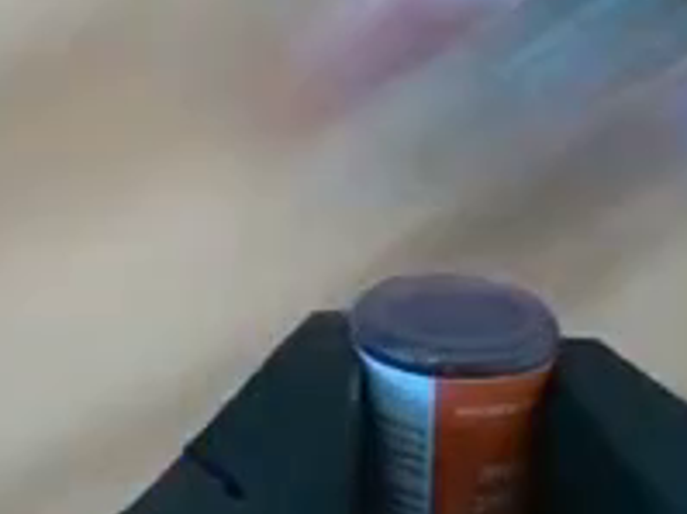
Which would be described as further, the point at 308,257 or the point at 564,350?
the point at 308,257

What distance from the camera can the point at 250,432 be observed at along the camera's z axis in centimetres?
8.0

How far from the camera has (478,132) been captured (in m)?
0.353

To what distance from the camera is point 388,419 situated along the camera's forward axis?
0.091m

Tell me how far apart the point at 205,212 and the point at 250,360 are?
4.0 cm

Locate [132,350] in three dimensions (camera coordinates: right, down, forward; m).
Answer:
(-0.050, 0.022, 0.271)

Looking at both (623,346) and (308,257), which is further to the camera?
(623,346)

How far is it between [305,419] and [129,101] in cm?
21.7

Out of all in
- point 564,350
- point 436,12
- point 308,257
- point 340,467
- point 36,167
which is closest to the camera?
point 340,467

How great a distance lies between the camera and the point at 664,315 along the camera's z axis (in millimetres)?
382

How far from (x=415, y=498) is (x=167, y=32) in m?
0.226

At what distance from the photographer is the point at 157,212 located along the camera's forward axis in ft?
0.930

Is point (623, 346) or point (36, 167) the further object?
point (623, 346)

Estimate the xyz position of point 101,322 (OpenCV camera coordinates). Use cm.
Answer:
(-5.7, 1.5, 26.8)

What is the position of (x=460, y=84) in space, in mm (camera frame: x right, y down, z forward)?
(37, -55, 354)

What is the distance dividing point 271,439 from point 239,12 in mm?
249

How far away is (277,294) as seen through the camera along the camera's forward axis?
0.297 metres

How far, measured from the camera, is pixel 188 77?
0.298 metres

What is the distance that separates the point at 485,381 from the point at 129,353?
0.191 meters

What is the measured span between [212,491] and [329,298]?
235 mm

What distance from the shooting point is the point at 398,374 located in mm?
91

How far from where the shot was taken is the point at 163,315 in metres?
0.278

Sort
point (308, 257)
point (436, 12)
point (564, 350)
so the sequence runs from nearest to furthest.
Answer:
1. point (564, 350)
2. point (308, 257)
3. point (436, 12)
